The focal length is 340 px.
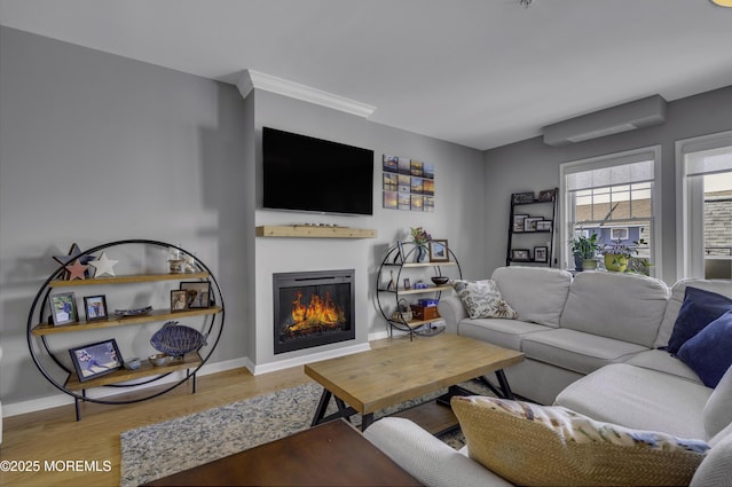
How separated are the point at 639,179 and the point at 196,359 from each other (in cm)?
478

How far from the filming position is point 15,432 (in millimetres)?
2107

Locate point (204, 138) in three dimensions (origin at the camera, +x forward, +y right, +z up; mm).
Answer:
(3033, -1427, 930)

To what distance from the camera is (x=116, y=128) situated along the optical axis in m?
2.67

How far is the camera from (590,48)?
102 inches

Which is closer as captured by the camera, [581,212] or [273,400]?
[273,400]

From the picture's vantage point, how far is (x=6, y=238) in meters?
2.31

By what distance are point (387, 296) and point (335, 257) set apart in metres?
1.05

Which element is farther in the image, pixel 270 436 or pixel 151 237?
pixel 151 237

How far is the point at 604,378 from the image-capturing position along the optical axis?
1.76 metres

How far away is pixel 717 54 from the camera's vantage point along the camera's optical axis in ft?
8.73

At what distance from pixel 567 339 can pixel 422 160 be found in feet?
9.42

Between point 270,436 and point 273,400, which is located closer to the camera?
point 270,436

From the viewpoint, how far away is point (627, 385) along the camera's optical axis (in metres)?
1.69

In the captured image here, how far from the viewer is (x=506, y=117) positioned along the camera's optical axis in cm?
399

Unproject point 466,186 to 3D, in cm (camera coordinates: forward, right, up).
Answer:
(509, 150, 85)

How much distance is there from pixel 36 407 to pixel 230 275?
5.08 ft

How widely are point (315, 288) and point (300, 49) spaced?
208cm

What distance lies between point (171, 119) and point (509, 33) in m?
2.72

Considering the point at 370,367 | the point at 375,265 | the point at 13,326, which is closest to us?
the point at 370,367

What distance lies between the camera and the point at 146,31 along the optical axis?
2.38 metres

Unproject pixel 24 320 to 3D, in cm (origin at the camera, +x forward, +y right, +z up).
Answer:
(234, -233, -53)

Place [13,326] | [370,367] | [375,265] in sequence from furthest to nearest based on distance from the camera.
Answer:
[375,265], [13,326], [370,367]
